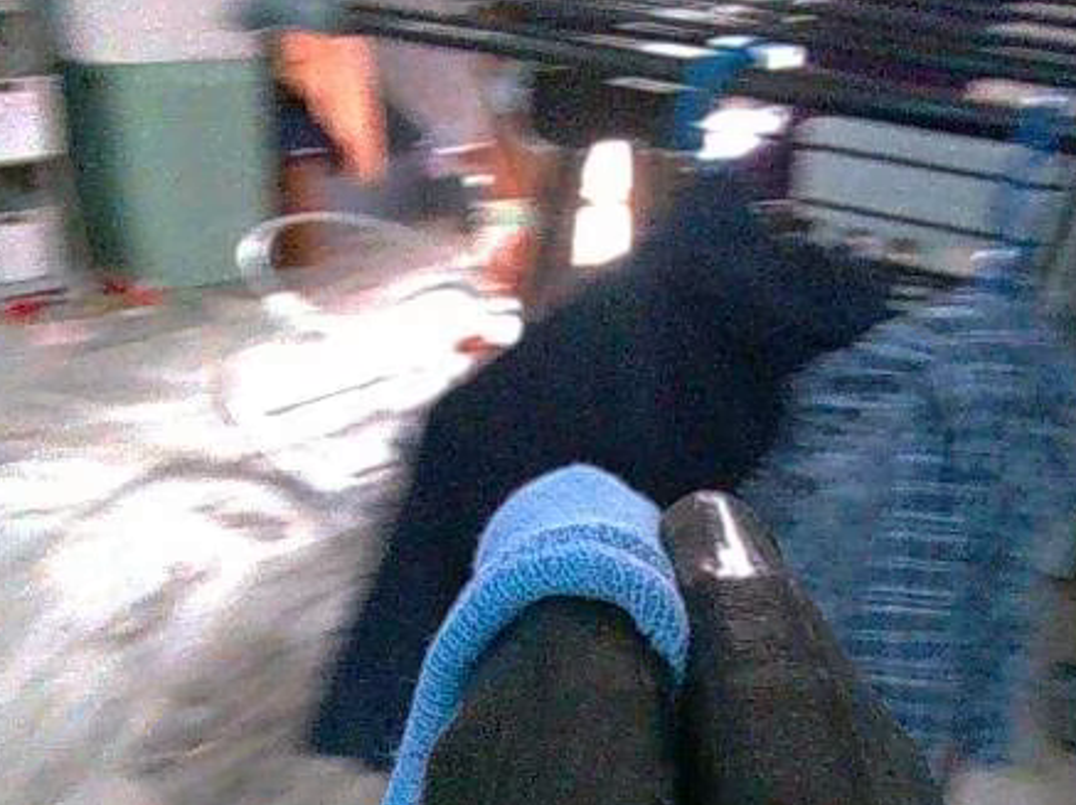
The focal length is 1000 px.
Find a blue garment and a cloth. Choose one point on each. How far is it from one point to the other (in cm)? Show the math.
Blue garment: at (919, 473), depth ≈ 48.4 cm
Cloth: at (574, 532), depth ≈ 7.5 cm
Difference in the image plane ≈ 17.5 cm
Depth difference = 48.4 − 7.5 = 40.9 cm
Straight-line distance = √(difference in the image plane² + depth difference²) = √(17.5² + 40.9²) = 44.5 cm
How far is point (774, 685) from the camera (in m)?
0.07
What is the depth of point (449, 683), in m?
0.07
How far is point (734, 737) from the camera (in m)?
0.06
